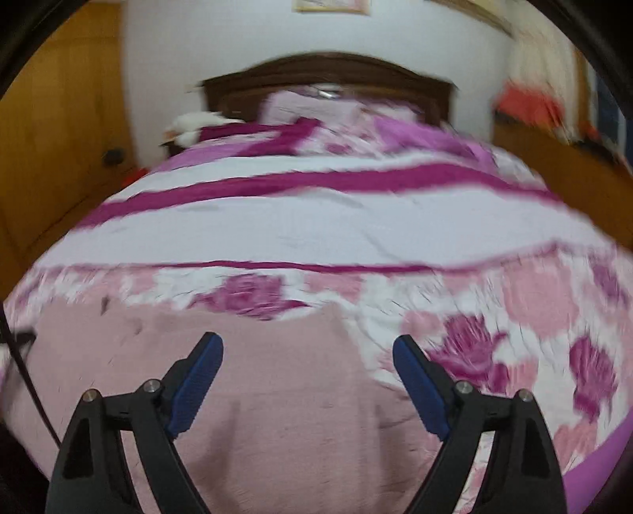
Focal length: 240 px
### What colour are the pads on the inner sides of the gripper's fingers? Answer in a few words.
Dark blue

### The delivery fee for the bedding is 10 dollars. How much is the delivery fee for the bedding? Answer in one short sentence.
The delivery fee is 10 dollars.

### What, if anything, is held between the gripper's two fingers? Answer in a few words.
Nothing, it's empty

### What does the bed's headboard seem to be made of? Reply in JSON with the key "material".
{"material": "wood"}

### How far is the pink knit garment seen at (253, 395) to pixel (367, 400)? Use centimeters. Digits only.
7.9

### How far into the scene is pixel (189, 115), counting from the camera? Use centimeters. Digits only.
148.1

